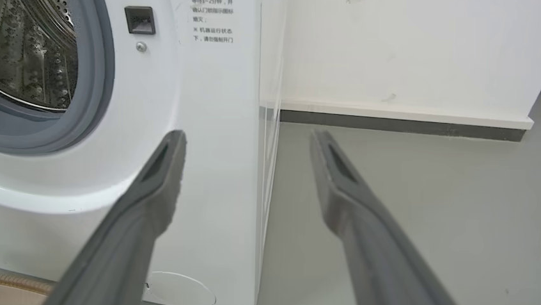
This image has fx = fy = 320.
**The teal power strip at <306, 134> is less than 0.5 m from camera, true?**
Not found.

**Of the two, the dark strip at <410, 125> and the point at <266, 266>, which one is farther back?**
dark strip at <410, 125>

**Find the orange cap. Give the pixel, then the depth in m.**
Orange cap not found.

